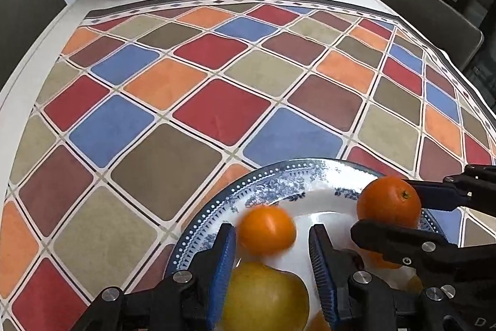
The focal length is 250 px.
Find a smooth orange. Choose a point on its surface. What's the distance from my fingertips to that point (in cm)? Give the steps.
Where the fingertips would meet: pixel (271, 233), depth ≈ 13.1 cm
Smooth orange: pixel (267, 229), depth ≈ 14.1 cm
Forward = object depth − fingertip depth = 14.1 − 13.1 = 1.0 cm
Right of the fingertips ≈ -0.3 cm
Down from the fingertips ≈ 0.1 cm
Total distance = √(forward² + right² + down²) = √(1.0² + (-0.3)² + 0.1²) = 1.0 cm
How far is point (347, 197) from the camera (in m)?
0.18
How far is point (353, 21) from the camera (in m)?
0.40
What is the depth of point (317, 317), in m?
0.13
